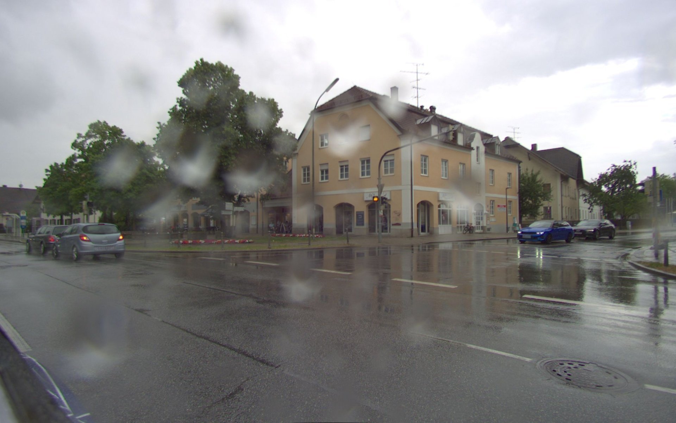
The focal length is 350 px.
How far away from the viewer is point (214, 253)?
61.3 ft

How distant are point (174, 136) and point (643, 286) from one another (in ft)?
97.5

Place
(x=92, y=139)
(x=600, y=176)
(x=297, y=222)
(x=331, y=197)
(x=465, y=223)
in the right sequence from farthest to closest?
(x=600, y=176)
(x=92, y=139)
(x=465, y=223)
(x=297, y=222)
(x=331, y=197)

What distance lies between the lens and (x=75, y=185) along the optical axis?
48.9m

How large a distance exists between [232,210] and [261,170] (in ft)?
12.4

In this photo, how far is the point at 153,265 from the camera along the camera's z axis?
39.5 ft

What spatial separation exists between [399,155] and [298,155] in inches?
435

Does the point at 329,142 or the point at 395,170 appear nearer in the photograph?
the point at 395,170

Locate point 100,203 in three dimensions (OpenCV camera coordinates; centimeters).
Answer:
(-2379, -66, 3596)

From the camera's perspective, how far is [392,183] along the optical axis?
1114 inches

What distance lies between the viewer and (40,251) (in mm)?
17839

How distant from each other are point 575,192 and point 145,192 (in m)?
66.0

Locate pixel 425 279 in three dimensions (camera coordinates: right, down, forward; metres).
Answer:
(7.56, 5.44, 28.71)

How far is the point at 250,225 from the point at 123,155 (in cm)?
1517

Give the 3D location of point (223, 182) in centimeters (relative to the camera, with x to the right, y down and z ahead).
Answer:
(-889, -224, 2853)

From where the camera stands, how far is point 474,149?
3438 centimetres

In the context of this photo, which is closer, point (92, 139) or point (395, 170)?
point (395, 170)

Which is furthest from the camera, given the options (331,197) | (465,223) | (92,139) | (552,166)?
(552,166)

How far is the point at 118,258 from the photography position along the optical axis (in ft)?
44.4

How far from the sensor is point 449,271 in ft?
102

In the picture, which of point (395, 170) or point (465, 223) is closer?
point (395, 170)

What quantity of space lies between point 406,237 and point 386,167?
19.3 feet

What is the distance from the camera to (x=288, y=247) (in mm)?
20718
